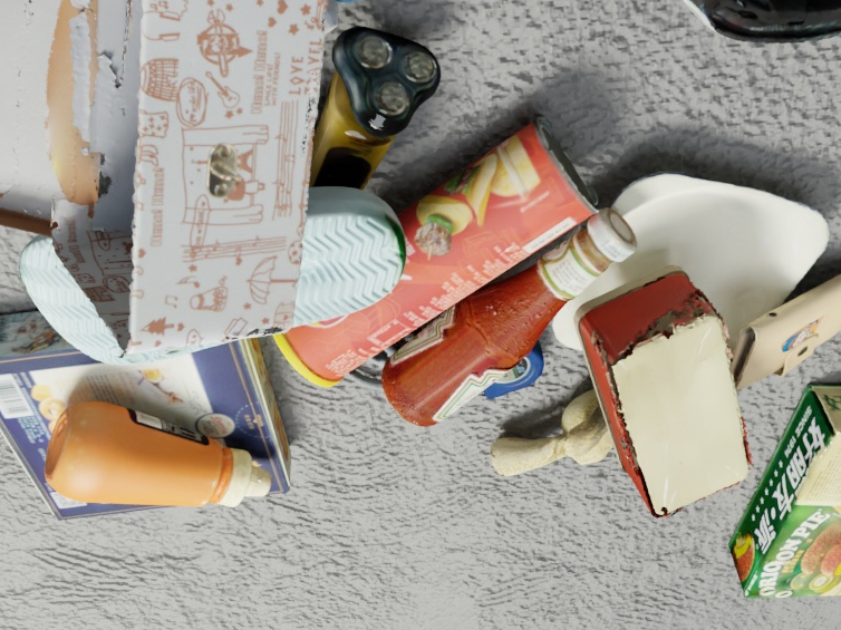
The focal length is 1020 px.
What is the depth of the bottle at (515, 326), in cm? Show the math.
Edge pixels: (389, 402), (636, 237)
Real span across the view ≈ 19.8 cm
Span in pixels = sqrt((636 - 389)^2 + (402 - 237)^2) = 297 px
Depth = focal length * real span / span in pixels = 1020 * 19.8 / 297 = 68.0 cm
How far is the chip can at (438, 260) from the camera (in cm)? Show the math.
Edge pixels: (284, 354), (570, 163)
Real span across the view ≈ 21.8 cm
Span in pixels = sqrt((570 - 284)^2 + (354 - 163)^2) = 344 px
Depth = focal length * real span / span in pixels = 1020 * 21.8 / 344 = 64.6 cm
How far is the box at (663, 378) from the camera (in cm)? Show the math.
Edge pixels: (633, 286), (708, 496)
Real span across the view ≈ 15.3 cm
Span in pixels = sqrt((708 - 633)^2 + (496 - 286)^2) = 223 px
Depth = focal length * real span / span in pixels = 1020 * 15.3 / 223 = 70.0 cm
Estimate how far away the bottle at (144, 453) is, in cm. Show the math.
Edge pixels: (50, 440), (267, 494)
Real span across the view ≈ 15.4 cm
Span in pixels = sqrt((267 - 50)^2 + (494 - 440)^2) = 224 px
Depth = focal length * real span / span in pixels = 1020 * 15.4 / 224 = 70.1 cm
